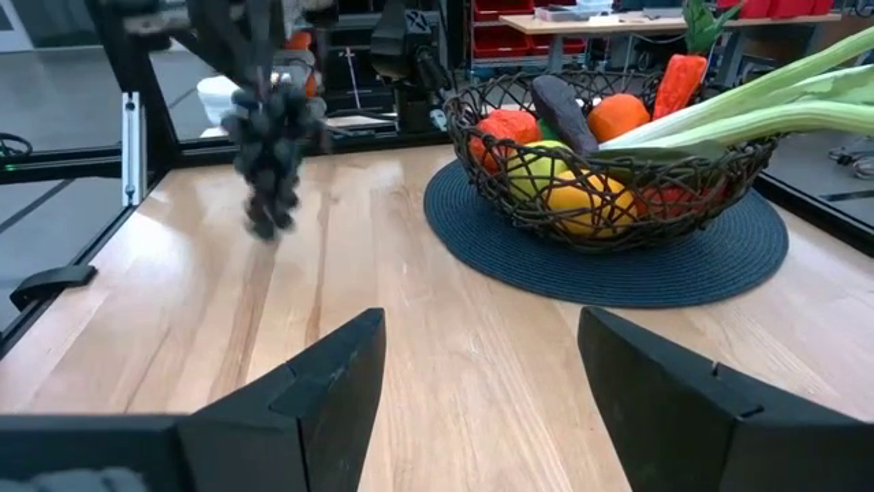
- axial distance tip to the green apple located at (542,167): 250 millimeters.
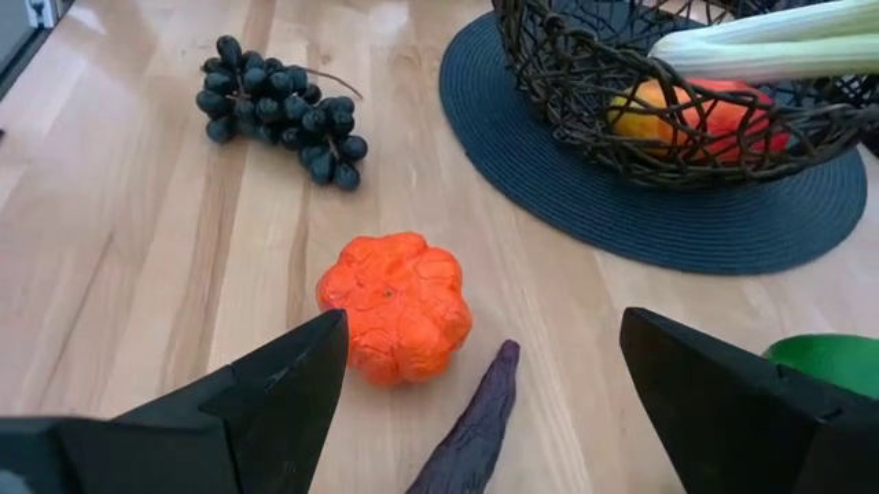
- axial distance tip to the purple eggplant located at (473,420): 69 millimeters.
